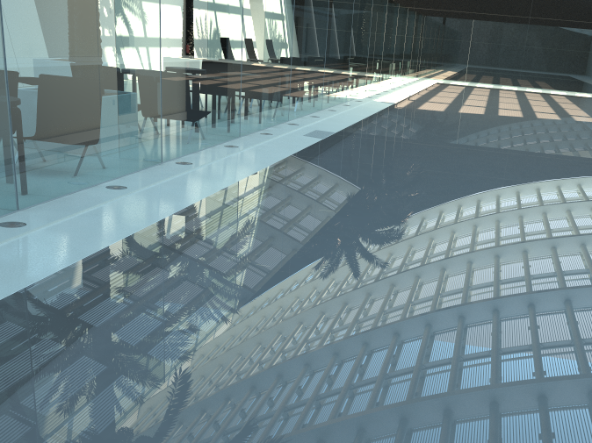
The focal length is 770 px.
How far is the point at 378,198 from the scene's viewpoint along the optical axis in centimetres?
817

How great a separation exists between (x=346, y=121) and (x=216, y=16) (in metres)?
5.63

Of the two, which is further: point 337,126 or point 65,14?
point 337,126

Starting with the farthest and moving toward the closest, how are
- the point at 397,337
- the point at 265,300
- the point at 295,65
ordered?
the point at 295,65
the point at 265,300
the point at 397,337

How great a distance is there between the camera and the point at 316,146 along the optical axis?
11.8 meters

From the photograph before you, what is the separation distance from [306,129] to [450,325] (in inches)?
371

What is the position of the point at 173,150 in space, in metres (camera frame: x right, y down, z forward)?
(-1.42, -0.80, 9.34)

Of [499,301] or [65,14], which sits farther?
[65,14]

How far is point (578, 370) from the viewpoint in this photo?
3.91 meters

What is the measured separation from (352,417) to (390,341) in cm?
98

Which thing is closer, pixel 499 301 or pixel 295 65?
pixel 499 301

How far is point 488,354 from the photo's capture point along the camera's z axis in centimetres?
405

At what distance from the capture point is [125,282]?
4885mm

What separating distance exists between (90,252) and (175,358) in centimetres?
197

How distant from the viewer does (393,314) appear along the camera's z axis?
15.1 feet

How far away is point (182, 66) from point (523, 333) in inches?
241

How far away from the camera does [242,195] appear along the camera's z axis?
25.7 ft

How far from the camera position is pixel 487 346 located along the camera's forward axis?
4182mm

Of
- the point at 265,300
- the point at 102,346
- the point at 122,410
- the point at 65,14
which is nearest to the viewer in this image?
the point at 122,410

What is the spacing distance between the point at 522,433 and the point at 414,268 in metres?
2.52

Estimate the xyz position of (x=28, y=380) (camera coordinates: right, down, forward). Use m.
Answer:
(-1.20, 0.71, 3.44)

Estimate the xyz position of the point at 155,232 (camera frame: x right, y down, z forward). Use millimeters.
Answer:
(-1097, 95, 6184)

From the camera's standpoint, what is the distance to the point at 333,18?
17243mm
